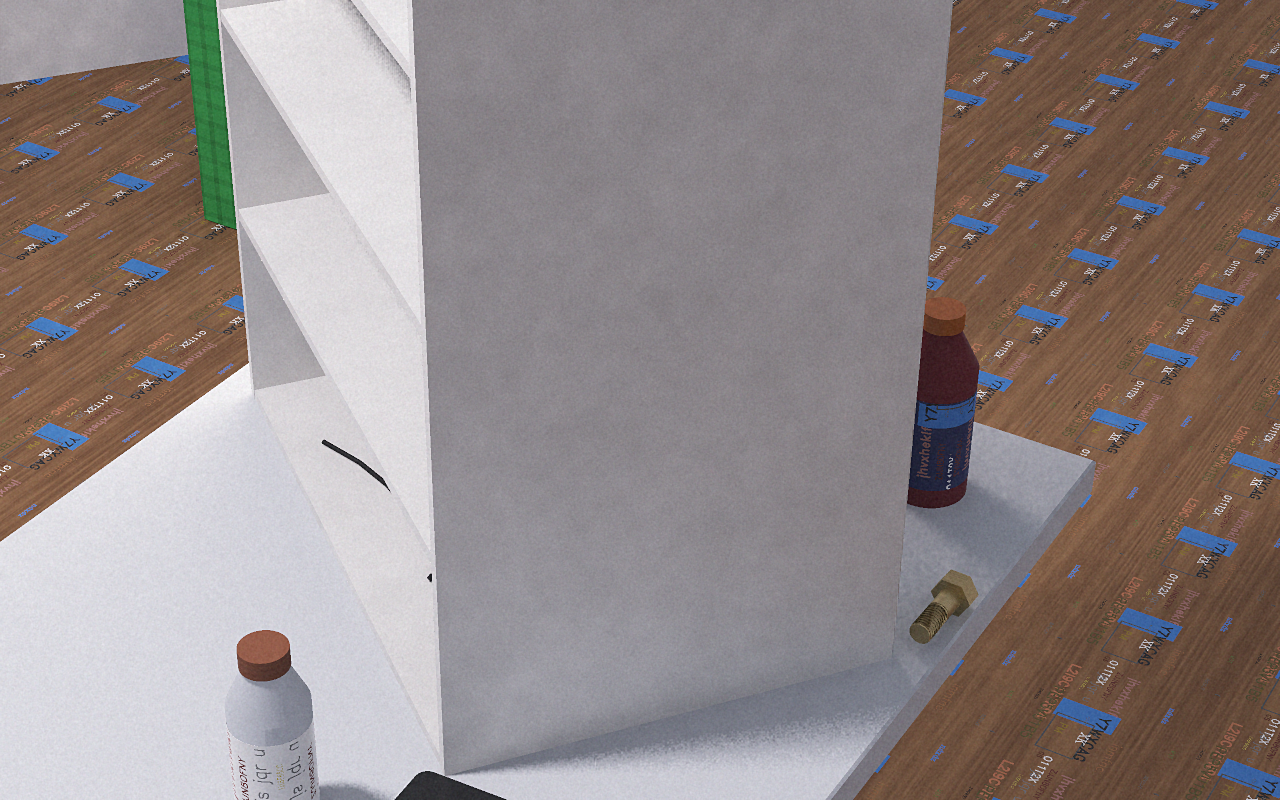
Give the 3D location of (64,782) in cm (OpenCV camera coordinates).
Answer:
(-34.7, 23.1, 145.6)

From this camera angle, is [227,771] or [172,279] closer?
[227,771]

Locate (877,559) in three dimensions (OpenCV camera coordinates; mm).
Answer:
(149, 100, 1512)

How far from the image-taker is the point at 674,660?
4.886 ft

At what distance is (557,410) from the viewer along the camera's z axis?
1.35 meters

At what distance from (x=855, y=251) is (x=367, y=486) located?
476mm

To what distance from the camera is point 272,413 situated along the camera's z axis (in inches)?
69.95

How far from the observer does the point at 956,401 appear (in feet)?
5.43

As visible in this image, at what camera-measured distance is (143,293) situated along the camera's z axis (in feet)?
10.27

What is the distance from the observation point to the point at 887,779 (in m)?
2.38

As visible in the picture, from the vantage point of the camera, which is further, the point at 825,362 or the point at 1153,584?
the point at 1153,584

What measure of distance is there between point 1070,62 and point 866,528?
2390 millimetres

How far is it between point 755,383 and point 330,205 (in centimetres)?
45.4

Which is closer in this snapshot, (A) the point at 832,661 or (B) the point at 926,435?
(A) the point at 832,661

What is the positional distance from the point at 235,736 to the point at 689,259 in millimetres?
375

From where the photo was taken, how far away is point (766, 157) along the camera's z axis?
1.32m

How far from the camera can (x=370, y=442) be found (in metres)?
1.48
